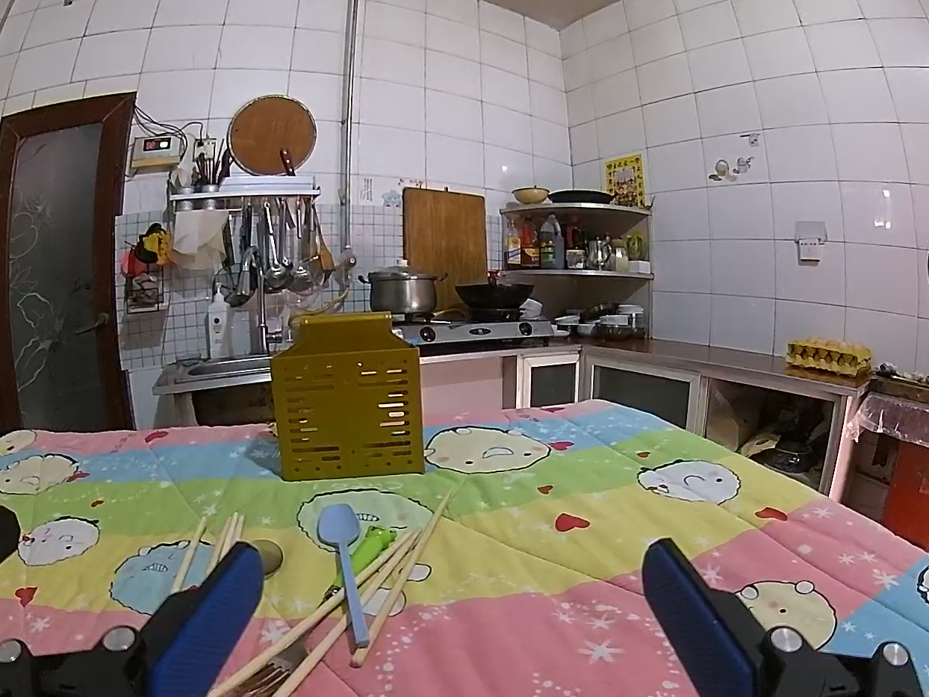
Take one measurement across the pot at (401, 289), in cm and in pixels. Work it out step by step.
Actual span ≈ 27.7 cm
Edges: (359, 280), (435, 293)
Span in the image = √((435 - 359)² + (293 - 280)²) = 77 px
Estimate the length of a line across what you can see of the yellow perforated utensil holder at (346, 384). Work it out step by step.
Actual span ≈ 14.9 cm
Edges: (273, 400), (420, 390)
Span in the image = √((420 - 273)² + (400 - 390)²) = 147 px
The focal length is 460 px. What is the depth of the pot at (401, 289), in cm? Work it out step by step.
Distance from the camera = focal length × actual span / span in the image = 460 × 27.7 / 77 = 165.5 cm
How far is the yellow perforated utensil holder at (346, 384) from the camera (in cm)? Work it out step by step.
Distance from the camera = focal length × actual span / span in the image = 460 × 14.9 / 147 = 46.6 cm
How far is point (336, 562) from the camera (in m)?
0.299
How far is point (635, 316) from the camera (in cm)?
200.3
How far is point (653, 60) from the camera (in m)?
1.675
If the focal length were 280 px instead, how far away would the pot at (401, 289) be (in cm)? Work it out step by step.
Distance from the camera = focal length × actual span / span in the image = 280 × 27.7 / 77 = 100.7 cm
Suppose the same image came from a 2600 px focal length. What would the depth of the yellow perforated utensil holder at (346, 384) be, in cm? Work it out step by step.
Distance from the camera = focal length × actual span / span in the image = 2600 × 14.9 / 147 = 263.5 cm
